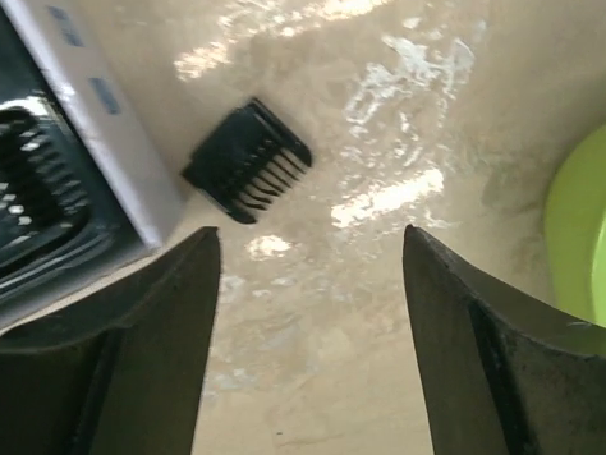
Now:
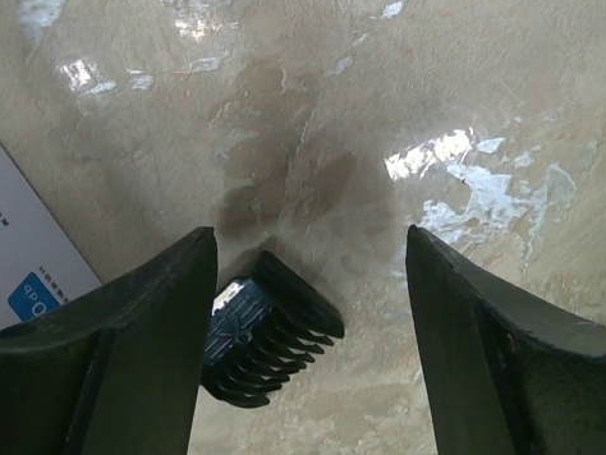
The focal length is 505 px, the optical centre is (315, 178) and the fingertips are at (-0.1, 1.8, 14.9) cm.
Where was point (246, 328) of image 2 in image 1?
[242, 158]
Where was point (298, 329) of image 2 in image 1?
[279, 163]
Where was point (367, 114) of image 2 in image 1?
out of view
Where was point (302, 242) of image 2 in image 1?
[282, 91]
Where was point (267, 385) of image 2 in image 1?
[257, 207]
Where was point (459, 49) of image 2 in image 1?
out of view
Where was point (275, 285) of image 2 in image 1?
[262, 125]
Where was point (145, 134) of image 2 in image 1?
[174, 6]
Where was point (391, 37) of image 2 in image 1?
out of view
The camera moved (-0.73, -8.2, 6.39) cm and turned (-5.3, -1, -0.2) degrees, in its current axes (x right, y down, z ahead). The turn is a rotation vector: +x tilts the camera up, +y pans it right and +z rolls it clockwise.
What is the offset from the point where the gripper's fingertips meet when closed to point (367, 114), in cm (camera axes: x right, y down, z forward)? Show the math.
Same point in image 1: out of view, so can't triangulate
Estimated depth ≈ 15.3 cm
Right of the camera = (x − centre x) × depth ÷ focal length = (367 − 315) × 15.3 ÷ 505 = 1.6 cm
Down from the camera = (y − centre y) × depth ÷ focal length = (114 − 178) × 15.3 ÷ 505 = -1.9 cm
Offset = (right, down, depth) − fingertips = (1.6, -1.9, 15.3) − (-0.1, 1.8, 14.9) = (1.7, -3.7, 0.4) cm
Would the fingertips close on that exact spot? no
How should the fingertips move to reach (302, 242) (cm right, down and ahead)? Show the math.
Same point in image 1: (282, 91)
Lens distortion: small
With the camera's turn undone = (282, 91) rotated by (5.3, 1, 0.2) degrees = (291, 42)
Parallax in y = 42 − 242 = -200 px
Pixels from centre = 42 − 178 = -136 px
Depth = (focal length × move down − pixels from centre × move ahead) ÷ parallax = (505 × (-8.2) − (-136) × 6.39) ÷ (-200) = (-4141 − (-869.04)) ÷ (-200) = -3271.96 ÷ (-200) = 16.4 cm
Right of the camera = (x − centre x) × depth ÷ focal length = (302 − 315) × 16.4 ÷ 505 = -0.4 cm
Down from the camera = (y − centre y) × depth ÷ focal length = (242 − 178) × 16.4 ÷ 505 = 2.1 cm
Offset = (right, down, depth) − fingertips = (-0.4, 2.1, 16.4) − (-0.1, 1.8, 14.9) = (-0.3, 0.3, 1.5) cm
Would the fingertips close on that exact spot? maybe
